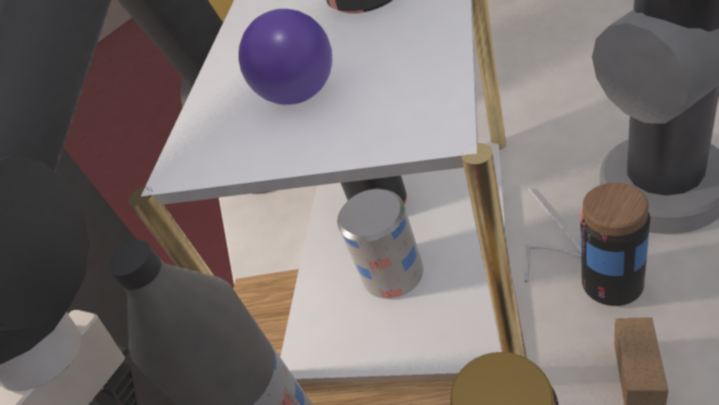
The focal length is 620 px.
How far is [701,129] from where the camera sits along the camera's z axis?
0.61 metres

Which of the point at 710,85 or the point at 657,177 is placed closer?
the point at 710,85

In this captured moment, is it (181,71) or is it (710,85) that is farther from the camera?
(181,71)

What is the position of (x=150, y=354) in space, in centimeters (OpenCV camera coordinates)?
(-14.6, 10.6, 43.2)

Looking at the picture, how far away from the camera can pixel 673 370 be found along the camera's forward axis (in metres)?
0.58

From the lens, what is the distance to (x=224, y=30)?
627 millimetres

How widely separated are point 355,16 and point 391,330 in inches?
12.99

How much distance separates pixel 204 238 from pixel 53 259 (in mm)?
1732

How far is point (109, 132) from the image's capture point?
108.55 inches

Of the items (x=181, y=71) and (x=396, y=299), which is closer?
(x=396, y=299)

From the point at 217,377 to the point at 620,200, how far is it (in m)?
0.39

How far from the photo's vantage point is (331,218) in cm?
81.8

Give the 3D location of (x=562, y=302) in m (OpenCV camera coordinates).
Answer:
(0.216, 0.106, 0.656)

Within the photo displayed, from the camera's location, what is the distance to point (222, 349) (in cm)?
44.2

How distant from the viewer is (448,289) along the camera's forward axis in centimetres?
69.0

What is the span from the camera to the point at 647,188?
26.70 inches

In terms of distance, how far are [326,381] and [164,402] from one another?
70.5 cm

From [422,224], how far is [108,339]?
1.291 ft

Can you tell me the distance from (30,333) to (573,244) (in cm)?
54.7

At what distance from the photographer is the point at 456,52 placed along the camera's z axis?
491 millimetres

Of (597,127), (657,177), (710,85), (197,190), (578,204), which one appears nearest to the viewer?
(197,190)

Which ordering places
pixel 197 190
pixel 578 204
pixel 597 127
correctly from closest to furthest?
pixel 197 190
pixel 578 204
pixel 597 127

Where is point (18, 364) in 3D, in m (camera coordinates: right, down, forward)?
(-0.237, 0.113, 0.430)
